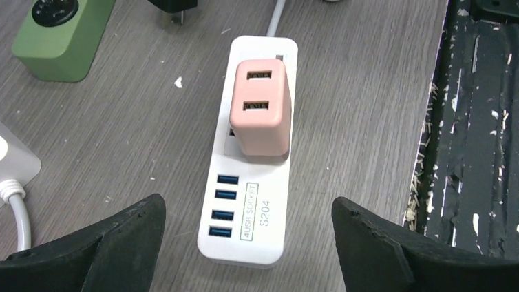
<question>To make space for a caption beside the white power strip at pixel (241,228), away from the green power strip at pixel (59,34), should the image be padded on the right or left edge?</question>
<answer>right</answer>
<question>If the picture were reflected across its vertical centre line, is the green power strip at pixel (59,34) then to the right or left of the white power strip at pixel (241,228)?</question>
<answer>right</answer>
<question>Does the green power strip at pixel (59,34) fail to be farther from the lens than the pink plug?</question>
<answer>no</answer>
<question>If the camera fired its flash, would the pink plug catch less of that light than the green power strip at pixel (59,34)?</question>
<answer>no</answer>
